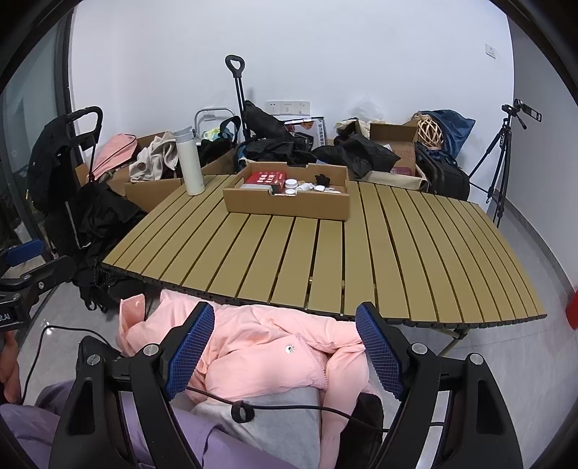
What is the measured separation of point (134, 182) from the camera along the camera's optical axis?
0.830 meters

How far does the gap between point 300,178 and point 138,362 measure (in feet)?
2.227

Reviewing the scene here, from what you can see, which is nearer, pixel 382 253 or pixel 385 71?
pixel 382 253

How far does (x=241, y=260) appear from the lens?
43.3 cm

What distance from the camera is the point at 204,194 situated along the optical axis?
68.0 cm

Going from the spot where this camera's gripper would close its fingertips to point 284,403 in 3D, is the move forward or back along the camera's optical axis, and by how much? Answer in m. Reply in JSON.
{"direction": "forward", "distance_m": 0.081}

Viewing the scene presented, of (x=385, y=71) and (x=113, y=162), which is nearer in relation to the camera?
(x=385, y=71)

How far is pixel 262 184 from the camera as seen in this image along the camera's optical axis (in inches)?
24.21

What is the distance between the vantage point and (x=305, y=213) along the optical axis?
52.7cm

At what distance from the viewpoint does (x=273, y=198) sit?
520 mm

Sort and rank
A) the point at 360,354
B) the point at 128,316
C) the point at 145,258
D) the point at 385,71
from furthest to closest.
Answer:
the point at 385,71 > the point at 145,258 > the point at 128,316 > the point at 360,354

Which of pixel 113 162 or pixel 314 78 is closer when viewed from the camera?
pixel 314 78

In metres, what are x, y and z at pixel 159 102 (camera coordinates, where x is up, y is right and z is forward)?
(0.977, -0.860, 1.118)

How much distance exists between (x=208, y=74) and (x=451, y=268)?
1478mm

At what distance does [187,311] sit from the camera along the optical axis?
0.344 metres

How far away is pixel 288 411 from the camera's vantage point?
0.204 m

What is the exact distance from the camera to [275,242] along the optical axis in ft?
1.547

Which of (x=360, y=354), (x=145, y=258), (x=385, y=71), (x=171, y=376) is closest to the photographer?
(x=171, y=376)

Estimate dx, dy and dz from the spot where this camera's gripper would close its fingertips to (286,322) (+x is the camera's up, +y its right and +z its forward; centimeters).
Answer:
(-6.8, 0.2, 15.8)

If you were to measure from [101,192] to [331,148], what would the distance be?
3.515 feet

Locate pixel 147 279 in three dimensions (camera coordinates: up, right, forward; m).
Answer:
(-0.073, -0.288, 0.399)

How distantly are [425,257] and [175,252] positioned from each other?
0.553 m

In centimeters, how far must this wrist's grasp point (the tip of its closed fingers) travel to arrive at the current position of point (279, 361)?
15.0

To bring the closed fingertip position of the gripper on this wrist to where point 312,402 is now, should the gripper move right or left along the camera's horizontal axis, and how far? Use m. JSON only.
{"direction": "right", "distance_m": 0.033}

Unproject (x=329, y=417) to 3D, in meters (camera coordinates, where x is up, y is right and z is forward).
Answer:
(-0.216, 0.056, 0.212)

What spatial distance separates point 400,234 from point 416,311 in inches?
8.74

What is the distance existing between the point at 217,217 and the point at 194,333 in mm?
501
